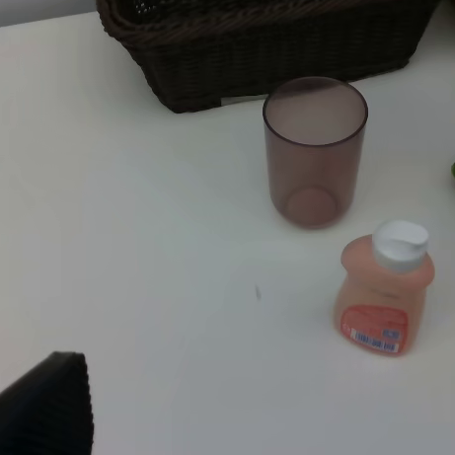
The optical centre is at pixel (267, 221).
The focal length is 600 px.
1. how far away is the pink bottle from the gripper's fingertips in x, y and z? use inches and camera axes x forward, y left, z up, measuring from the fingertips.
(8.0, -2.4, -0.2)
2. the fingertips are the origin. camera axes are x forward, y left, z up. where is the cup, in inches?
(9.8, -1.1, 3.0)
